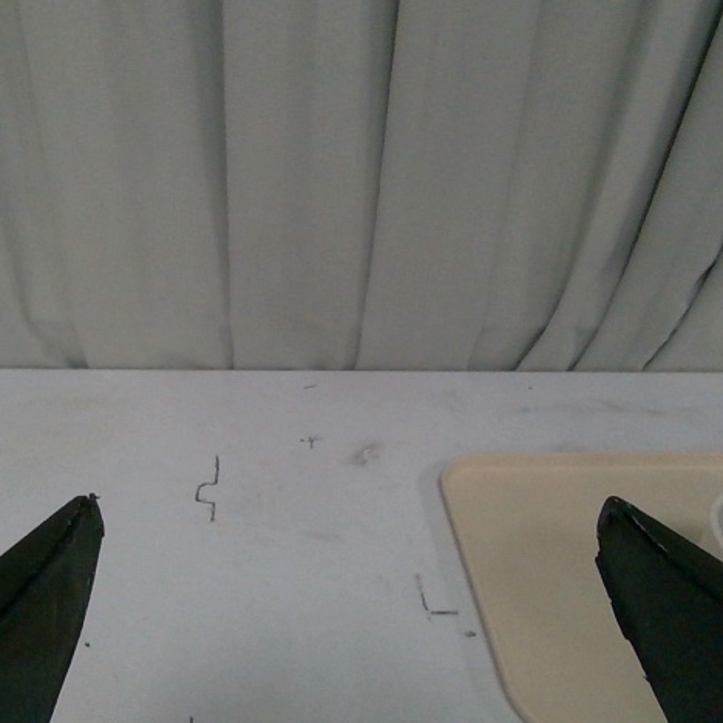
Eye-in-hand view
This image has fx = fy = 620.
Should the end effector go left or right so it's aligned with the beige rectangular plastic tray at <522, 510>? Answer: The beige rectangular plastic tray at <522, 510>? right.
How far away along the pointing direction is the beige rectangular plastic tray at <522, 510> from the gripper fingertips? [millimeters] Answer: Around 257 mm forward.
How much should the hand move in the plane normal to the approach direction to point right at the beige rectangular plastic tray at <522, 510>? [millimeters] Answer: Move 169 mm right and 250 mm down.
